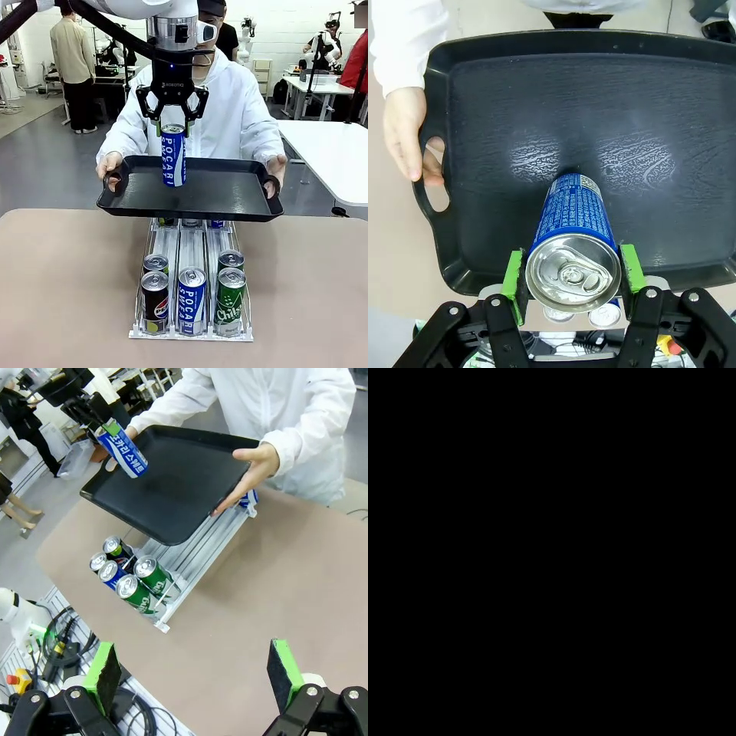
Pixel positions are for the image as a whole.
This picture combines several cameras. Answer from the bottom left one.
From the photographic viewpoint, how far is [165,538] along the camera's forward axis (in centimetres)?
51.3

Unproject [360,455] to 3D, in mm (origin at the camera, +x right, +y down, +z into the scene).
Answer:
(1384, -780, 1799)

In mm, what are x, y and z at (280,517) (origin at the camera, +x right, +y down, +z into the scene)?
(241, -86, 664)

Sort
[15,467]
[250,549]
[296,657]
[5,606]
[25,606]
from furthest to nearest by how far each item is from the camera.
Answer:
[15,467] → [25,606] → [5,606] → [250,549] → [296,657]

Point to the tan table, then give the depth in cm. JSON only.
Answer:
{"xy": [314, 590], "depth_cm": 53.3}

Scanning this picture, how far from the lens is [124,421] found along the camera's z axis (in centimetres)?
236.4

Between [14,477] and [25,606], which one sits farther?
[14,477]

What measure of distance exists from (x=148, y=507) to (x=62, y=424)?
421.5 cm

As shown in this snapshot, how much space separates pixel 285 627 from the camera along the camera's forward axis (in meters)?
0.514

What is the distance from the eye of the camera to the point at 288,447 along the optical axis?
0.473m

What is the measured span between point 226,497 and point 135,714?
60.6 centimetres

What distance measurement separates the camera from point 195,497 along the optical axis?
548mm

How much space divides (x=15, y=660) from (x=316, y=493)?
4.213 feet

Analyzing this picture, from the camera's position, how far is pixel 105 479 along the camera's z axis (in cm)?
71.1

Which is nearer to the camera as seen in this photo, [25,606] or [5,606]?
[5,606]

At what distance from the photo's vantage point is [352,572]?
51.5 centimetres

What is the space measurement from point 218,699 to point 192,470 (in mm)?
482

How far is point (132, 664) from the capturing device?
0.599 m
